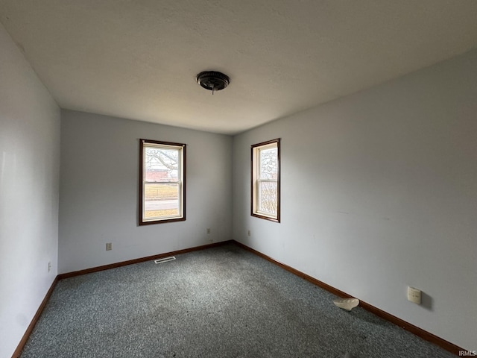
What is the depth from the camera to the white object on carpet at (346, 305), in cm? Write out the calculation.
Opposite edges: (333, 303), (359, 303)
Actual size across the view: about 28.6 cm
Apparent size = 359 - 333 = 26 px
Focal length: about 200 px
Depth = focal length * actual size / apparent size = 200 * 28.6 / 26 = 220.0 cm
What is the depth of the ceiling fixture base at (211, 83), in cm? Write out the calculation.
Opposite edges: (196, 81), (230, 81)
Actual size across the view: about 33.6 cm
Apparent size = 230 - 196 = 34 px
Depth = focal length * actual size / apparent size = 200 * 33.6 / 34 = 197.6 cm
